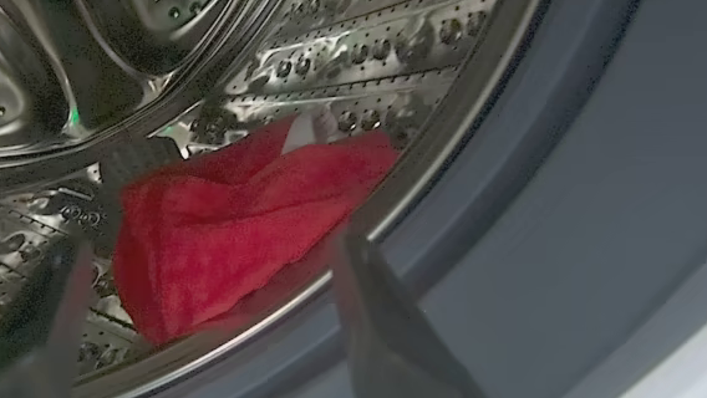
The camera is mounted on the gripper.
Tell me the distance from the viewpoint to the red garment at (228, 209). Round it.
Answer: about 27 centimetres
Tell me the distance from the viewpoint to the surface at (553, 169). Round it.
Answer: about 20 centimetres
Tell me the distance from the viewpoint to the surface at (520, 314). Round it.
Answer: about 19 centimetres
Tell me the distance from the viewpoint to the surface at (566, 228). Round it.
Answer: about 19 centimetres
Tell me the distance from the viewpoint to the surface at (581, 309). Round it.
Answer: about 18 centimetres
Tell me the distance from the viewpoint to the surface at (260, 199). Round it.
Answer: about 27 centimetres
